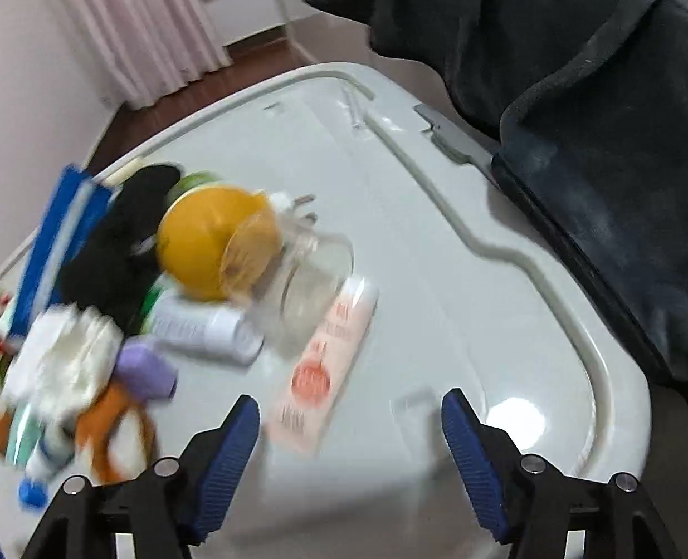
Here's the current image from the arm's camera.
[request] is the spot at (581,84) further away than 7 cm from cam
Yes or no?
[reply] Yes.
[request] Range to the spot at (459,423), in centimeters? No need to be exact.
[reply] Approx. 9 cm.
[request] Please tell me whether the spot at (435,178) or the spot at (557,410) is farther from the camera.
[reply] The spot at (435,178).
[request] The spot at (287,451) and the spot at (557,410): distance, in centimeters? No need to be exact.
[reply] Approx. 12 cm.
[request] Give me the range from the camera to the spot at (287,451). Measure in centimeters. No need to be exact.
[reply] Approx. 13 cm.
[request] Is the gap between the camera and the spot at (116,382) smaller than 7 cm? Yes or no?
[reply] No.
